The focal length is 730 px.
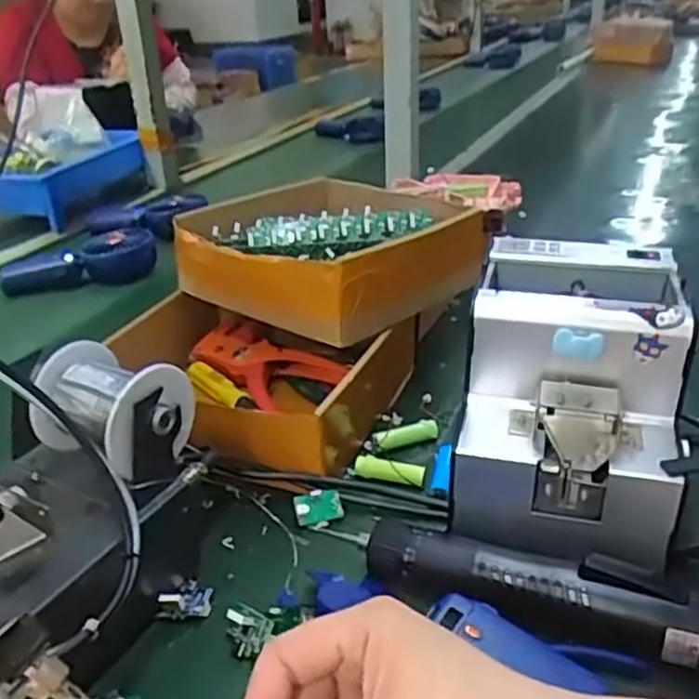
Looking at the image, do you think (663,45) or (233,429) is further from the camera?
(663,45)

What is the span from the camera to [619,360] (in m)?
0.42

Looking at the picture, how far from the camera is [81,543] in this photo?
14.65 inches

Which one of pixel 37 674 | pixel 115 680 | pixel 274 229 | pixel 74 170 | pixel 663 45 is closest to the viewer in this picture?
pixel 37 674

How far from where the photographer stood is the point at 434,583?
1.357 feet

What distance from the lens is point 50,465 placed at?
42.6 centimetres

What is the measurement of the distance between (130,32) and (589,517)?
0.98 meters

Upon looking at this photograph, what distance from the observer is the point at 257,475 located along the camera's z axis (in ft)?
1.62

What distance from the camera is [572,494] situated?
0.40 metres

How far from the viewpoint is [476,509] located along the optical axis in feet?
1.40

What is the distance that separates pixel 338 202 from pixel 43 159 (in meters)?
0.56

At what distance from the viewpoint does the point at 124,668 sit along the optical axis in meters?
0.39

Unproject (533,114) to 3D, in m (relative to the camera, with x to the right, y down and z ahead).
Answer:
(0.532, -0.680, 2.108)

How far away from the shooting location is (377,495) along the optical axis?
0.49 m

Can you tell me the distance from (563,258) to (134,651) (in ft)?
1.17

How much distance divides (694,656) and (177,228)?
46.9 centimetres

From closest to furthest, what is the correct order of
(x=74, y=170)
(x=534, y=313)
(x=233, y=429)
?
(x=534, y=313) < (x=233, y=429) < (x=74, y=170)

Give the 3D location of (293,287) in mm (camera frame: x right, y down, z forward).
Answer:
(-41, -45, 527)

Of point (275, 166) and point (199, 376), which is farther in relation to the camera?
point (275, 166)

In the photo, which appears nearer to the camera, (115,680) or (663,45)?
(115,680)

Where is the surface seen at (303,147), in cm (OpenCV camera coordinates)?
(-9.5, -41.7, 150.0)

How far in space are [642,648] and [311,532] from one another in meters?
0.20

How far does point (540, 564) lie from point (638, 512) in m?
0.06
